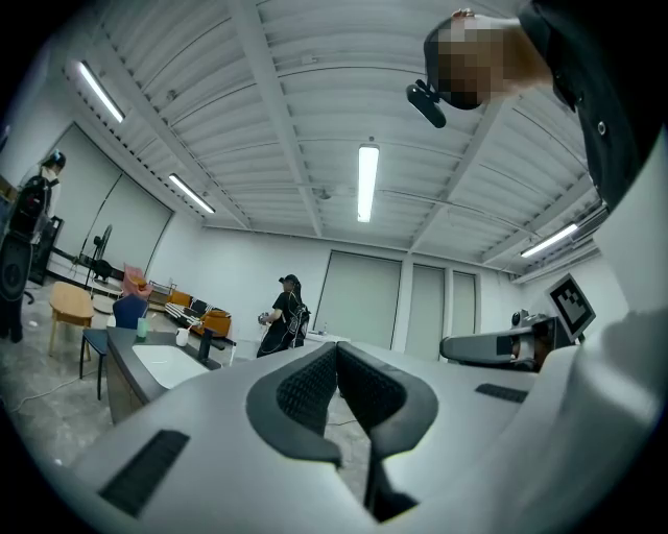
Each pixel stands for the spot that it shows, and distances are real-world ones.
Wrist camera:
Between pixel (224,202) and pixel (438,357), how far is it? 5.45m
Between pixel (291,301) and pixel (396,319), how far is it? 2.13m
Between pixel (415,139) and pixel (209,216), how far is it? 5.07m
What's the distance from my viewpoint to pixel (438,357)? 2.65m
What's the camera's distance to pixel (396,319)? 2.94m
